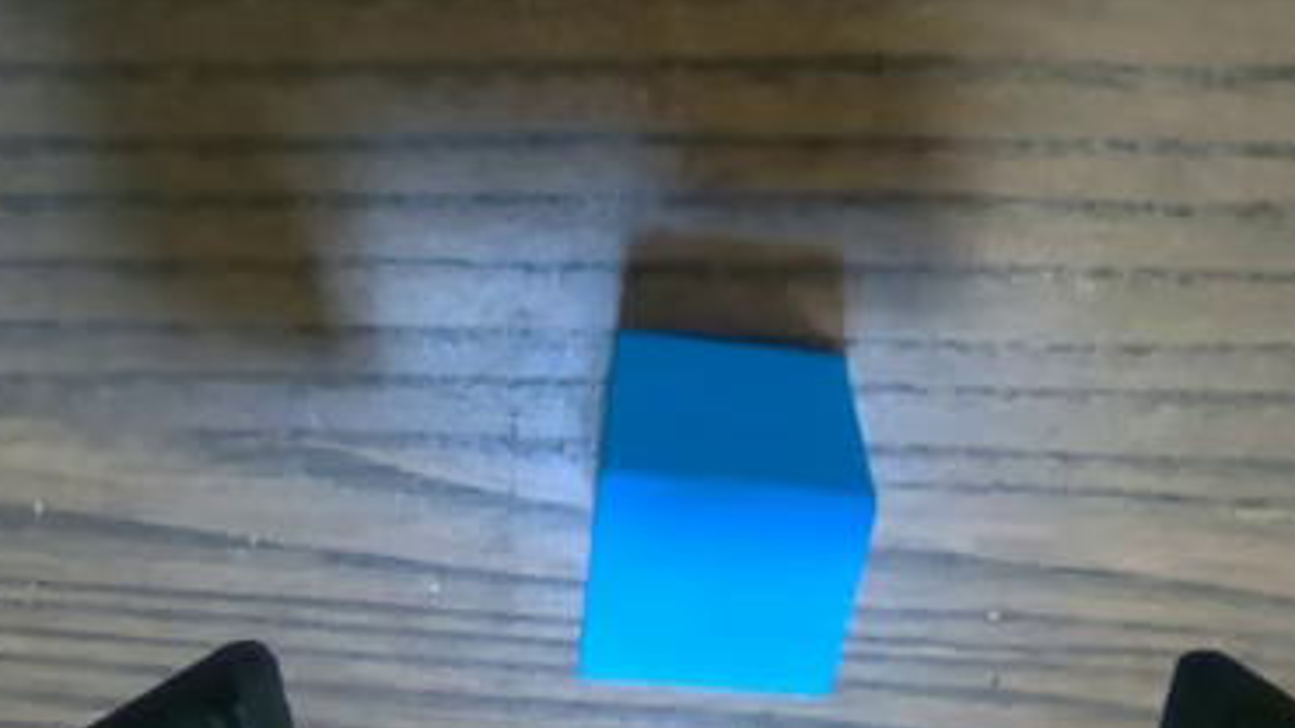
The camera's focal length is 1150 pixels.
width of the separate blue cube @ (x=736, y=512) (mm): 26
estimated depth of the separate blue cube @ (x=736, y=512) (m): 0.11
